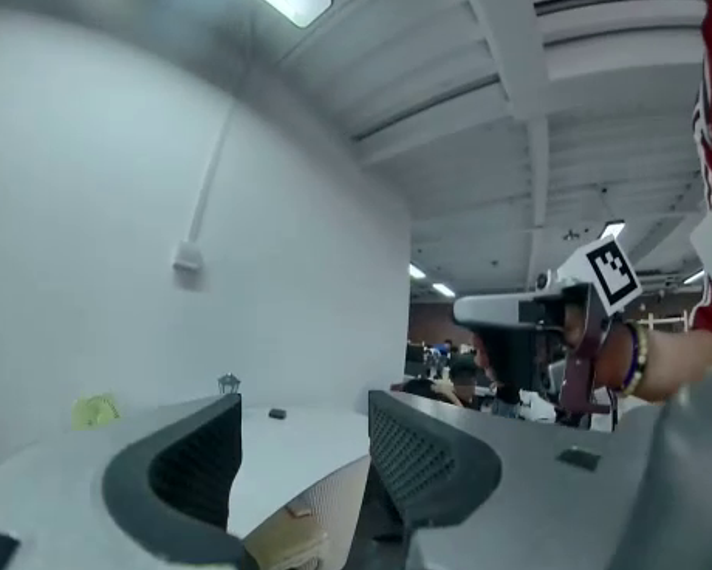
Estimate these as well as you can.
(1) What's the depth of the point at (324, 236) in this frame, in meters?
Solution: 1.37
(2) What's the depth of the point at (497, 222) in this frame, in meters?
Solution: 2.90
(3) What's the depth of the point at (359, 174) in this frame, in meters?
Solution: 1.76
